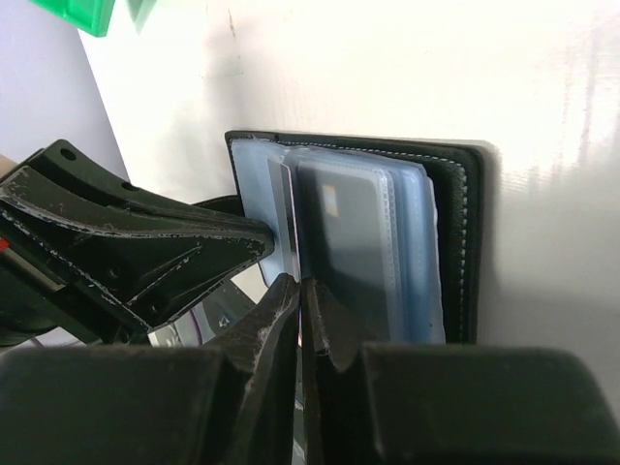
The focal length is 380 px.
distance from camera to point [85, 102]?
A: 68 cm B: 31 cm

A

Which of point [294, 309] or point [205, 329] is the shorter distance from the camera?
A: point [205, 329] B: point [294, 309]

B

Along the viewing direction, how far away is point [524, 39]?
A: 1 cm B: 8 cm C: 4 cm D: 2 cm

B

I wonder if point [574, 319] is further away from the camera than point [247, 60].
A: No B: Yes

A

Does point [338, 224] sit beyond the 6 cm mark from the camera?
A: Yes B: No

A

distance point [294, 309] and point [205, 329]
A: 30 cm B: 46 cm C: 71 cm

B

